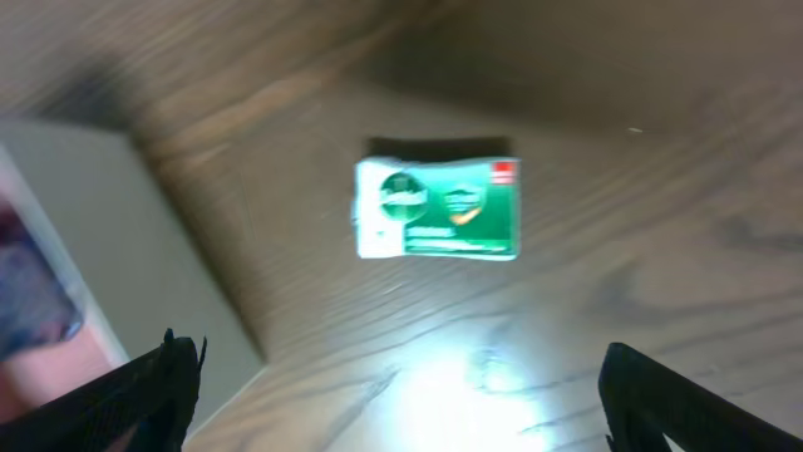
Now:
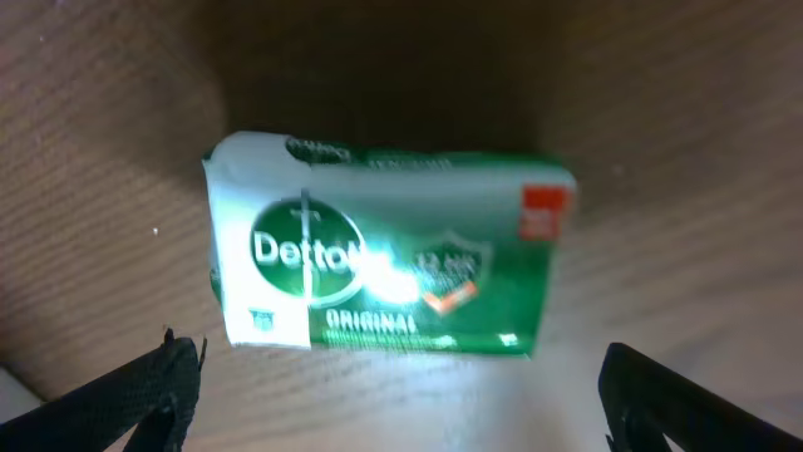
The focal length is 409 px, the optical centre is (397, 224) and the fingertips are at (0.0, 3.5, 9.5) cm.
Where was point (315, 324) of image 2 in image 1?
[405, 234]
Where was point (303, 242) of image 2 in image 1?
[400, 192]
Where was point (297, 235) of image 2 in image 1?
[398, 189]
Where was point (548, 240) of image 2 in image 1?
[508, 184]
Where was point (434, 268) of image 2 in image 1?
[457, 201]
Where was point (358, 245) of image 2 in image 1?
[423, 192]
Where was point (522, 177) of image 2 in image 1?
[494, 159]
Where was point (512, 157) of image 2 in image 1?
[491, 155]
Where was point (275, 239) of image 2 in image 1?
[389, 192]
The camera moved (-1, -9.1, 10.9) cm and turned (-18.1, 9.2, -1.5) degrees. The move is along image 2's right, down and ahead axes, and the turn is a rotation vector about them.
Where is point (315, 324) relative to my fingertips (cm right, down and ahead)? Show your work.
In image 1: (405, 234)
Lens distortion: small
Corrected for the turn = (405, 234) rotated by (18.1, -9.2, 1.5) degrees = (339, 100)
Disparity in y = 100 - 324 = -224 px
Pixels from centre = 100 - 224 = -124 px
Depth = (focal length · move down - pixels from centre · move ahead) / disparity = (409 · (-9.1) - (-124) · 10.9) / (-224) = (-3721.9 - (-1351.6)) / (-224) = -2370.3 / (-224) = 10.6 cm
Right of the camera = (x - centre x) · depth / focal length = (315 - 397) · 10.6 / 409 = -2.1 cm
Down from the camera = (y - centre y) · depth / focal length = (324 - 224) · 10.6 / 409 = 2.6 cm
From the fingertips = (right, down, depth) - fingertips = (-2.1, 2.6, 10.6) - (0.0, 3.5, 9.5) = (-2.1, -0.9, 1.1) cm
Is that point where the fingertips would close? maybe
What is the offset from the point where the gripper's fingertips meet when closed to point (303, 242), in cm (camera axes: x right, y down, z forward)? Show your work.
In image 1: (400, 192)
Lens distortion: small
Corrected for the turn = (400, 192) rotated by (18.1, -9.2, 1.5) degrees = (334, 52)
Disparity in y = 52 - 242 = -190 px
Pixels from centre = 52 - 224 = -172 px
Depth = (focal length · move down - pixels from centre · move ahead) / disparity = (409 · (-9.1) - (-172) · 10.9) / (-190) = (-3721.9 - (-1874.8)) / (-190) = -1847.1 / (-190) = 9.7 cm
Right of the camera = (x - centre x) · depth / focal length = (303 - 397) · 9.7 / 409 = -2.2 cm
Down from the camera = (y - centre y) · depth / focal length = (242 - 224) · 9.7 / 409 = 0.4 cm
From the fingertips = (right, down, depth) - fingertips = (-2.2, 0.4, 9.7) - (0.0, 3.5, 9.5) = (-2.2, -3.1, 0.2) cm
Is that point where the fingertips would close? no
